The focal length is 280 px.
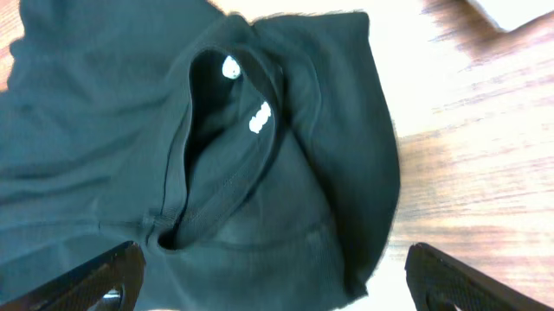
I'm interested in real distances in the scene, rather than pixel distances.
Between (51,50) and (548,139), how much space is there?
0.346 meters

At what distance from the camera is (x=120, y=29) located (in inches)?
8.32

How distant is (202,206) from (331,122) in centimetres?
9.1

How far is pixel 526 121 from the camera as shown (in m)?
0.145

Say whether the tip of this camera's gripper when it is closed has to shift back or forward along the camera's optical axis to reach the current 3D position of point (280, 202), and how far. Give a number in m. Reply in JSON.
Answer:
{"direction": "forward", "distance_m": 0.061}

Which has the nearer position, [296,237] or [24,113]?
[296,237]

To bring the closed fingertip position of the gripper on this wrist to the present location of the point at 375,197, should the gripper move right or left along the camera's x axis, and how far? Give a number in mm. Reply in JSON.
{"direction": "right", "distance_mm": 58}

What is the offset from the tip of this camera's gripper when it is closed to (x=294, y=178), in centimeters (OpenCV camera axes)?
(1.2, -2.1, 6.2)

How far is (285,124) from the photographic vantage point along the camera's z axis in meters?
0.162

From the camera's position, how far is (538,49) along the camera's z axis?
140 mm

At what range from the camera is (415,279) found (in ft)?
0.292

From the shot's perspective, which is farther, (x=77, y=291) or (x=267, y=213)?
(x=267, y=213)

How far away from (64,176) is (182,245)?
0.459ft

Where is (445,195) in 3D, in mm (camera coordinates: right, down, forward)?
(99, 24, 161)

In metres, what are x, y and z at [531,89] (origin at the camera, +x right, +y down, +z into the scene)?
(0.132, -0.033, 0.143)

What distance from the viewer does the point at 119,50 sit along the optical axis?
213mm

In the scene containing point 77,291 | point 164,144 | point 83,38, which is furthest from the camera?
point 83,38

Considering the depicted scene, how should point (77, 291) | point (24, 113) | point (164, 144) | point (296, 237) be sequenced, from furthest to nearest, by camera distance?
1. point (24, 113)
2. point (164, 144)
3. point (296, 237)
4. point (77, 291)

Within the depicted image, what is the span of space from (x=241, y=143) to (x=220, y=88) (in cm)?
3.5

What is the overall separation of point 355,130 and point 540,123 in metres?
0.093

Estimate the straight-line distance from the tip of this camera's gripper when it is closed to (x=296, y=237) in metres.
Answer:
0.061

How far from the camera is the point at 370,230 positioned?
16.4 cm

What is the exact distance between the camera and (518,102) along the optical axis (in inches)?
5.71

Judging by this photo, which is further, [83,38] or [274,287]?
[83,38]

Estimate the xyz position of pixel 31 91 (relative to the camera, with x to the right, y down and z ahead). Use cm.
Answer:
(-20.8, -5.4, 23.9)

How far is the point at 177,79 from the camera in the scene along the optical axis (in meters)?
0.190

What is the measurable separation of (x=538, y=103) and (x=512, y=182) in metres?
0.043
